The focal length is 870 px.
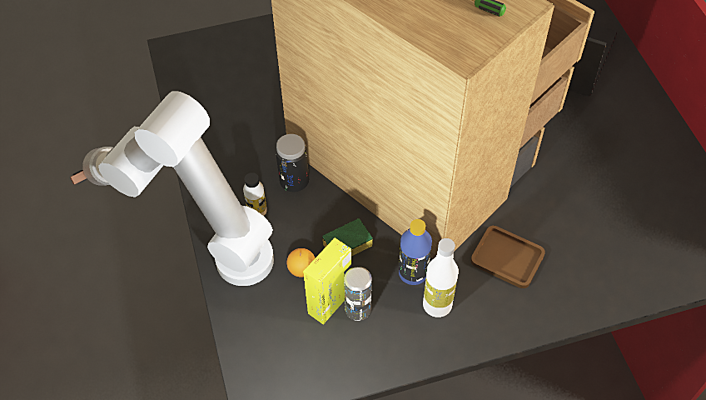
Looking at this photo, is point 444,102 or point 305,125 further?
point 305,125

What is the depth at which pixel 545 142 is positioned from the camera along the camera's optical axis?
6.621ft

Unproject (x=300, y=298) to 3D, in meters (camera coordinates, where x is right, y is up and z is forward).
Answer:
(-0.109, -0.204, 1.791)

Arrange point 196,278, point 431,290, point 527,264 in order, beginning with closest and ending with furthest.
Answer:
point 431,290 < point 527,264 < point 196,278

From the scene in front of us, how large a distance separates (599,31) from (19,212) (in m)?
2.033

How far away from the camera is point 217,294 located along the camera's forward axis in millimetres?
1797

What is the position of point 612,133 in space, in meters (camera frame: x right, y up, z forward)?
(0.607, 0.155, 2.030)

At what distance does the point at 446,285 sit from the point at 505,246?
25.6 centimetres

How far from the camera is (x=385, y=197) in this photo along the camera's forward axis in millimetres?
1816

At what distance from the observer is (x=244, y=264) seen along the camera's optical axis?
1724 millimetres

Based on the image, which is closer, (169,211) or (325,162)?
(325,162)

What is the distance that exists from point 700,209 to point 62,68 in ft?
8.188

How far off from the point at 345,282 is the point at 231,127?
57.6 centimetres

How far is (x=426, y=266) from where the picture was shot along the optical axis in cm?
176.5

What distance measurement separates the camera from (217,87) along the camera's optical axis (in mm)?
2121

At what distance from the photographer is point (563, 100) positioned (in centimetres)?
184.8

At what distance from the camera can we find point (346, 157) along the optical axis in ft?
6.007
